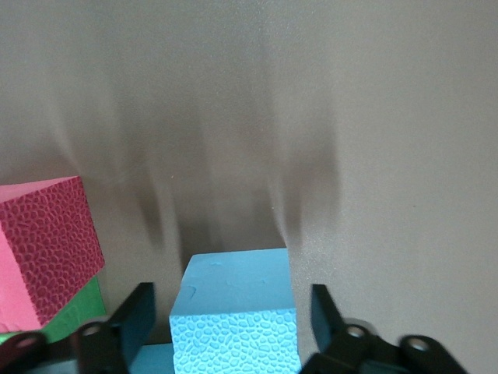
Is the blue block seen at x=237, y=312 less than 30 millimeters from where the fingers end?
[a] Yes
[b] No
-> b
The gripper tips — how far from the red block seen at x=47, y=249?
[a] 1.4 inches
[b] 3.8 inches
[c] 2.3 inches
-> b
